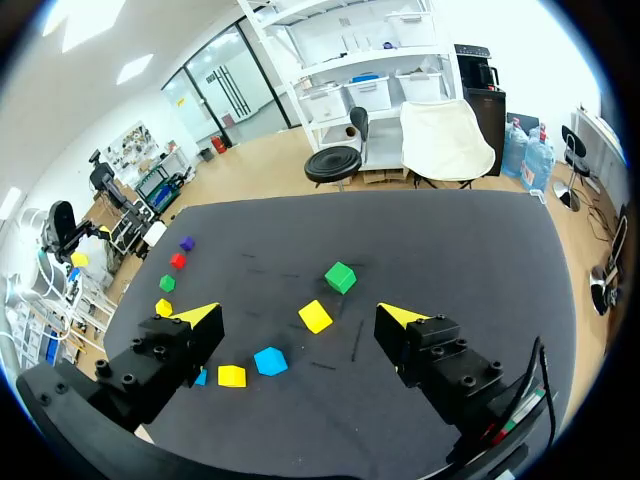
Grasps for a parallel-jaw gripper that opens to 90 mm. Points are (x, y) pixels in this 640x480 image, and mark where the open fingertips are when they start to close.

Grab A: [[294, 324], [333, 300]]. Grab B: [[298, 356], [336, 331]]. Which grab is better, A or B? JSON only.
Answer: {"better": "A", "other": "misses"}

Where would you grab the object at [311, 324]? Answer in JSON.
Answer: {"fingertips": [[302, 329], [333, 308]]}

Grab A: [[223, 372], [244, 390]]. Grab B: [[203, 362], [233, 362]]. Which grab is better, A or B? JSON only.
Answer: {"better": "A", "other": "slips"}

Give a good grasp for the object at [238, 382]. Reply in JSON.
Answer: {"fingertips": [[230, 393], [241, 362]]}

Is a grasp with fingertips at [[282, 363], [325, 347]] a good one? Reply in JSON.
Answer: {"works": false, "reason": "finger_hits_object"}

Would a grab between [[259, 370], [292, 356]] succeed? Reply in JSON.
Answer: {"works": true}

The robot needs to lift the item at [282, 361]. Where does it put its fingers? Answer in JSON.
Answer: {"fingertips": [[256, 369], [296, 357]]}

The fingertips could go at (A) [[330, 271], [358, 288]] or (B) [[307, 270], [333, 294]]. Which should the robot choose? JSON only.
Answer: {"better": "A", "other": "finger_hits_object"}

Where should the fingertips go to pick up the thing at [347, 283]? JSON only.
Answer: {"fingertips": [[330, 294], [353, 268]]}

